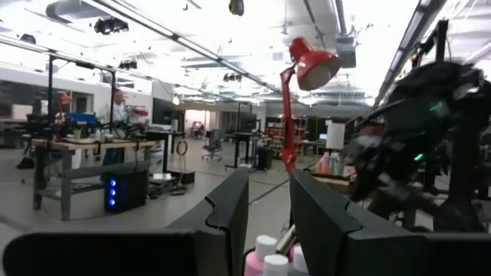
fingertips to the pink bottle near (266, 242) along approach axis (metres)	0.162
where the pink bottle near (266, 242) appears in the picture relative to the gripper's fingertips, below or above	below
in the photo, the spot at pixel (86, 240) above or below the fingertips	below
